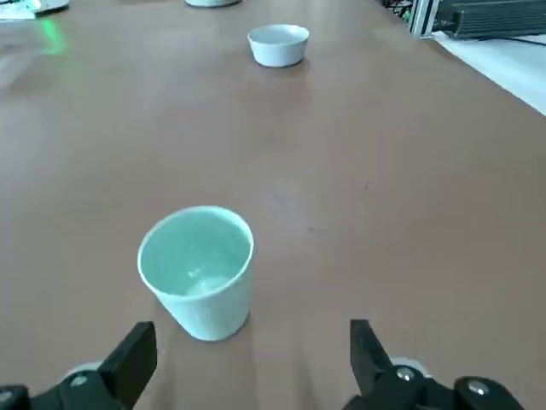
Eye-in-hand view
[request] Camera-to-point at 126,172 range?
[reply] 41.7 centimeters.
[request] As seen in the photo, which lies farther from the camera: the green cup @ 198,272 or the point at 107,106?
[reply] The point at 107,106.
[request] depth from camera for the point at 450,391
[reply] 9.6 centimeters.
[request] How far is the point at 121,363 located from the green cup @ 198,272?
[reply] 17.0 centimeters.
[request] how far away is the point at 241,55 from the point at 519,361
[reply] 67.3 centimeters.
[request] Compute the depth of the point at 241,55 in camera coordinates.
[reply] 69.3 centimeters.
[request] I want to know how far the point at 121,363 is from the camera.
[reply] 11.1 centimeters.
